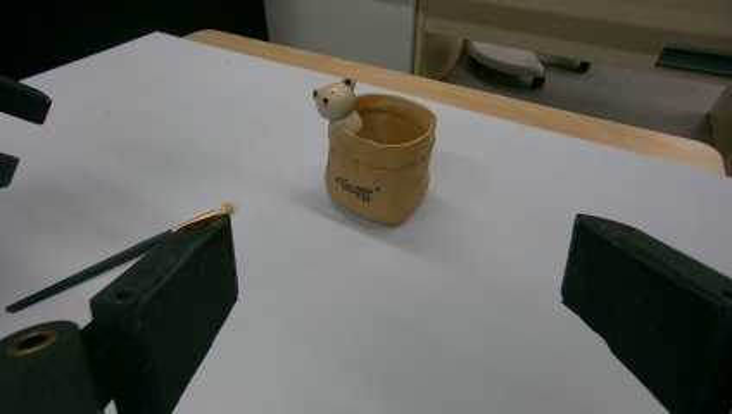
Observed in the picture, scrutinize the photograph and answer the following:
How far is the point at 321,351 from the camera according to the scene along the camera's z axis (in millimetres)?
223

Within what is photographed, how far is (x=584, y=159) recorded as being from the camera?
1.177 feet

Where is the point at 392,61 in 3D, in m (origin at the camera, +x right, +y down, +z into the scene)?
(0.116, -0.607, 1.566)

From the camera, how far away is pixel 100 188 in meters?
0.334

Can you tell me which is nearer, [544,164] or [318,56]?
[544,164]

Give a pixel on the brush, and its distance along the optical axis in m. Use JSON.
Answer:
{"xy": [111, 259], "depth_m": 0.272}

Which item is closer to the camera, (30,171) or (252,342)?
(252,342)

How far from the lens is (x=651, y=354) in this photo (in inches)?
2.85

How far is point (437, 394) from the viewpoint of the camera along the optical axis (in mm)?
204

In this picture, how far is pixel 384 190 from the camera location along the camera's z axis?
269 millimetres

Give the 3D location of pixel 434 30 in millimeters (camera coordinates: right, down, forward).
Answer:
(267, -681, 1443)

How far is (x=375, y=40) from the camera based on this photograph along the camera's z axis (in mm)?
1541

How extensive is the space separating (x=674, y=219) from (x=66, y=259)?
1.545 feet

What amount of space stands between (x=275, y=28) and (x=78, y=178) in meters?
1.591

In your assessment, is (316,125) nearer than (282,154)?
No

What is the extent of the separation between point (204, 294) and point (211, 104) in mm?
425

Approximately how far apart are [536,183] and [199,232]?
12.47 inches

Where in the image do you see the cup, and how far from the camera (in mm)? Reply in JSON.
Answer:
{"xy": [380, 163], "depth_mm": 254}

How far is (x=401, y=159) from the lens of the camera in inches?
9.92
